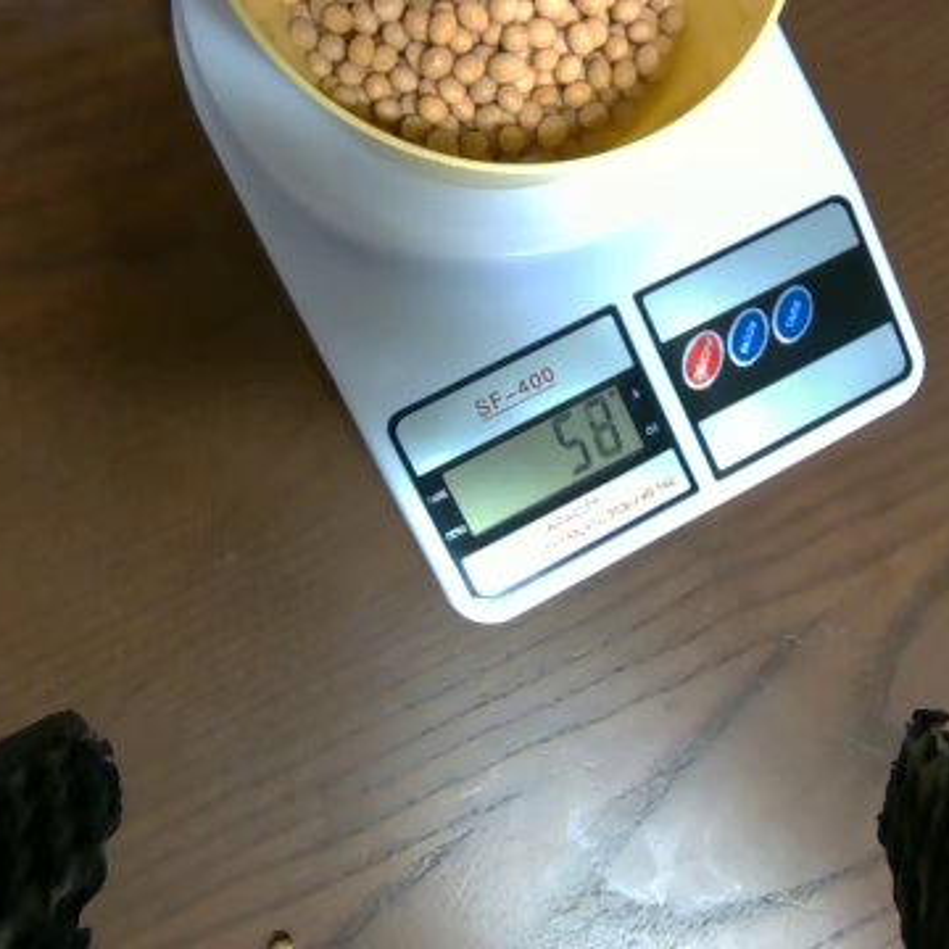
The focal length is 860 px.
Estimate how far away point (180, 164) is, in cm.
23.3
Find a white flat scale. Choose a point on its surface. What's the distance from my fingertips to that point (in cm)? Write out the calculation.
Where the fingertips would meet: pixel (504, 778), depth ≈ 9.5 cm
White flat scale: pixel (333, 291), depth ≈ 21.4 cm
Ahead = object depth − fingertip depth = 21.4 − 9.5 = 11.9 cm
Right of the fingertips ≈ -4.4 cm
Down from the fingertips ≈ -8.0 cm
Distance = √(ahead² + right² + down²) = √(11.9² + (-4.4)² + (-8.0)²) = 15.0 cm
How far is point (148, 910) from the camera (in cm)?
22.6
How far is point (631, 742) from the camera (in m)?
0.245
